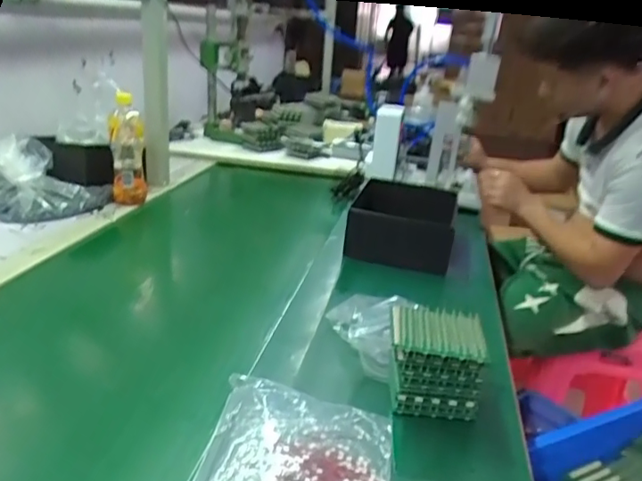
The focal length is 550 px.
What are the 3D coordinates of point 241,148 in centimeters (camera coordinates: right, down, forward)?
(-24.1, -27.8, 164.8)

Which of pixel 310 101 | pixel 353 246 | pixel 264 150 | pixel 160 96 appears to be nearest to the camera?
pixel 353 246

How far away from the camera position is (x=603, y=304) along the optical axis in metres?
1.267

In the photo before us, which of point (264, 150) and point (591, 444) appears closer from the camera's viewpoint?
point (591, 444)

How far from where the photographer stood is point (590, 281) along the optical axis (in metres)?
1.247

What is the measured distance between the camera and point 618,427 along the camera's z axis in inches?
41.02

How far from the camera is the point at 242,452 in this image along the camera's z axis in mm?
508

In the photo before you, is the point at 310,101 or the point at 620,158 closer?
the point at 620,158

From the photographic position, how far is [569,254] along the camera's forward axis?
121.1cm

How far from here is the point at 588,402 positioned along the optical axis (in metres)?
1.652

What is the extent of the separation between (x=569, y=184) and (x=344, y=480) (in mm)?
1383

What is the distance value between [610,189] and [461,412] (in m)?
0.832

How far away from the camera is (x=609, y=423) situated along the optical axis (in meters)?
1.015

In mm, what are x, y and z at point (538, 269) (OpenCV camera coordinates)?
(566, 76, 1427)

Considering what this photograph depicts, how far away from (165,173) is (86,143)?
175 millimetres

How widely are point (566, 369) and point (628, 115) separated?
628 millimetres

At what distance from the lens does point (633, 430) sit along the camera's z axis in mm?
1063

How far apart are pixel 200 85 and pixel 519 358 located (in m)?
1.250

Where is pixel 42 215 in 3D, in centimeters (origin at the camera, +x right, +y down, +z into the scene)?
(-51.7, -4.7, 101.5)

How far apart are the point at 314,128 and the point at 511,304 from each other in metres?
0.782

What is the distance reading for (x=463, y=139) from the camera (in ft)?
4.878

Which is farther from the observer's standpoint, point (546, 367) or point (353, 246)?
point (546, 367)

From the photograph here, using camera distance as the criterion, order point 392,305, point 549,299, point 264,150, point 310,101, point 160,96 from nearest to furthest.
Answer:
1. point 392,305
2. point 160,96
3. point 549,299
4. point 264,150
5. point 310,101
